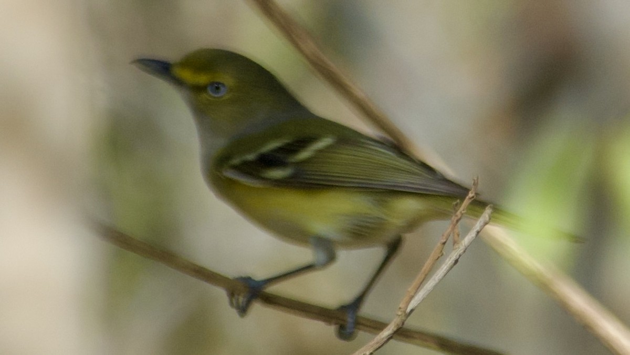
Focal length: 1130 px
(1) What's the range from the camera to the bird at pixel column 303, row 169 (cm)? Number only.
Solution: 30.8
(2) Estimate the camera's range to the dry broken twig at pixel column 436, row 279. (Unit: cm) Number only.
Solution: 23.2
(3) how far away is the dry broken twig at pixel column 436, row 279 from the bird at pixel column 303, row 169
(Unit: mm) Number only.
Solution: 84
